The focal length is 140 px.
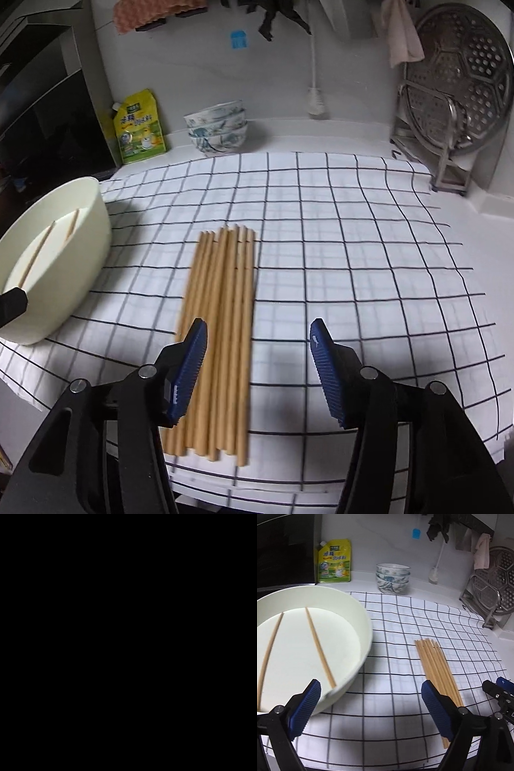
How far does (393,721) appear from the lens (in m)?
0.190

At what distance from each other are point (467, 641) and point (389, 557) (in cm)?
41.4

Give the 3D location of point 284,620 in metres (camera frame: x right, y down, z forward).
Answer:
(-0.225, -0.050, 0.255)

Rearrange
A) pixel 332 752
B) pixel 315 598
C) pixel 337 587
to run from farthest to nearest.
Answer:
pixel 337 587
pixel 315 598
pixel 332 752

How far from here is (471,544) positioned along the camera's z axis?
40.8 centimetres

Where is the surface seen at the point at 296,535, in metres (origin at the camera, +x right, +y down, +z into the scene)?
(-0.286, -0.362, 0.292)

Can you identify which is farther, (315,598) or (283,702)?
(315,598)

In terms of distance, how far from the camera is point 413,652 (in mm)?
303

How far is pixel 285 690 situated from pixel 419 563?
0.605m

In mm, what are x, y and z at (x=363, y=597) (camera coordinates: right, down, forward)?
(-65, -135, 404)

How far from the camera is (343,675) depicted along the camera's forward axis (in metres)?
0.204

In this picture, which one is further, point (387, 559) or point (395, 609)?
point (387, 559)

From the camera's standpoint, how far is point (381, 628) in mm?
334

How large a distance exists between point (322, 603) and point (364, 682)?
20.7 cm

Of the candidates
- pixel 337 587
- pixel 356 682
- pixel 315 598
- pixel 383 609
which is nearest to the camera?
pixel 356 682

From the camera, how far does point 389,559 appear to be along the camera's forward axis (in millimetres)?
487

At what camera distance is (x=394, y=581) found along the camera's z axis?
0.417m

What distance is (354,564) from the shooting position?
48.4 cm

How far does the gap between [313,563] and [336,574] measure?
0.103 metres

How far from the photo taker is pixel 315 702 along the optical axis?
8.8cm

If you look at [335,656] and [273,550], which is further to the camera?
[273,550]

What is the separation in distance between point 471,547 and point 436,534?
0.219 meters

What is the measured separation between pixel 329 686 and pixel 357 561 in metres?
0.482
